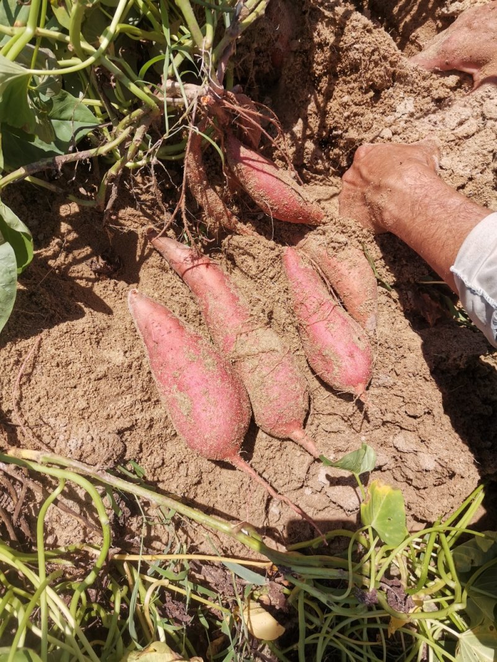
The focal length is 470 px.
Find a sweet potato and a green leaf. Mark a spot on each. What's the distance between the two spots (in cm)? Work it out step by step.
Sweet potato: pixel (197, 389), depth ~ 41.1 cm
Green leaf: pixel (385, 513), depth ~ 37.4 cm
Difference across the image ~ 17.8 cm
Depth difference = 41.1 - 37.4 = 3.7 cm
Distance = sqrt(difference across the image**2 + depth difference**2) = sqrt(17.8**2 + 3.7**2) = 18.2 cm
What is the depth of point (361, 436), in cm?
44.6
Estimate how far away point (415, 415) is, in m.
0.436
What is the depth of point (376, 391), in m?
0.445
